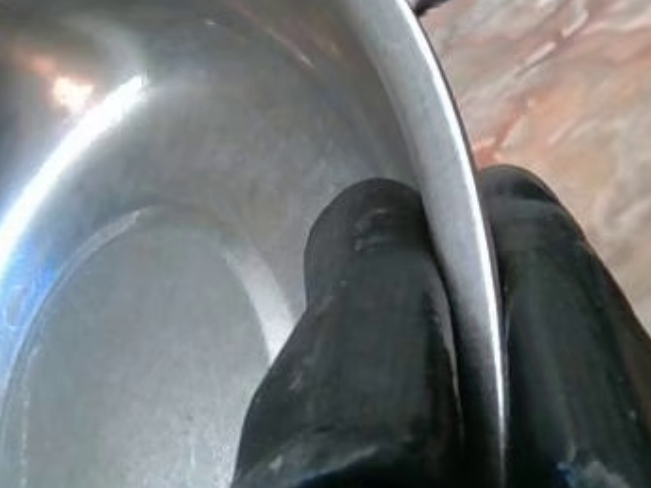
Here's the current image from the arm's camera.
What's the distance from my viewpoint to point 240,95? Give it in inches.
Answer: 5.6 inches
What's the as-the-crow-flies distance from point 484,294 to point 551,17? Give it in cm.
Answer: 61.1 centimetres
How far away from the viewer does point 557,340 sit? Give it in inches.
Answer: 2.4 inches
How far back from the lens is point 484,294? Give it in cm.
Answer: 6.5 centimetres
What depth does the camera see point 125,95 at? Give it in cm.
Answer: 16.9 centimetres
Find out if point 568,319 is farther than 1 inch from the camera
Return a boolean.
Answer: true
